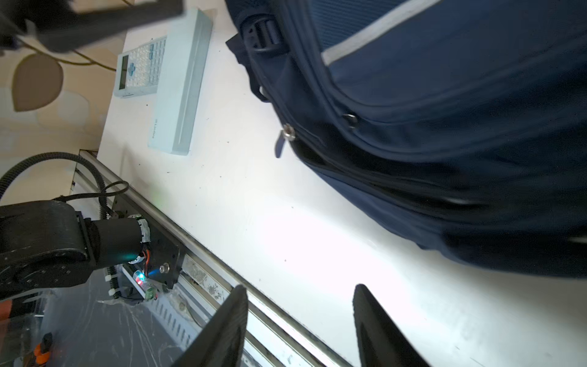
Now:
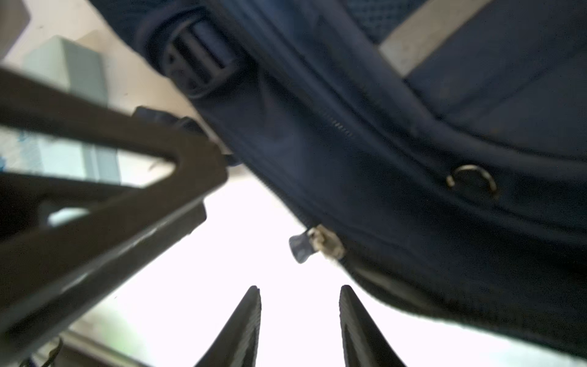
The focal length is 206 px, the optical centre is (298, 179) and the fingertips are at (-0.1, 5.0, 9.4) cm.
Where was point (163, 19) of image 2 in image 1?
[254, 13]
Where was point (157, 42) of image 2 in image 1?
[247, 21]
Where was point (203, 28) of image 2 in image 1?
[270, 23]
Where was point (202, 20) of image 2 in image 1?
[271, 20]
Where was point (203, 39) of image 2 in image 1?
[268, 28]
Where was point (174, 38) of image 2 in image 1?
[255, 22]
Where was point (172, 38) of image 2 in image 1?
[255, 22]
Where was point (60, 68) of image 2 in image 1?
[192, 24]
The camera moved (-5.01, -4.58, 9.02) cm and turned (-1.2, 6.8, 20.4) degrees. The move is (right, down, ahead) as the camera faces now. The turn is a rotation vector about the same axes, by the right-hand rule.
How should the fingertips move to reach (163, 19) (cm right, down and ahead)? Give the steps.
In image 1: (254, 13)
Lens distortion: small, but non-square pixels can throw off triangulation
Depth ≈ 10.0 cm
Right of the camera ≈ -6.5 cm
Down from the camera ≈ -7.2 cm
From the fingertips = (right, down, depth) - fingertips = (-6.5, -7.2, 10.0) - (-0.1, 5.0, 9.4) = (-6.4, -12.2, 0.6) cm
Between the fingers? no
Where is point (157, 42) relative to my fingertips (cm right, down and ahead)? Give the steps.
In image 1: (247, 21)
Lens distortion: small, but non-square pixels can throw off triangulation
Depth ≈ 10.6 cm
Right of the camera ≈ -7.3 cm
Down from the camera ≈ -6.6 cm
From the fingertips = (right, down, depth) - fingertips = (-7.3, -6.6, 10.6) - (-0.1, 5.0, 9.4) = (-7.2, -11.6, 1.2) cm
Between the fingers? no
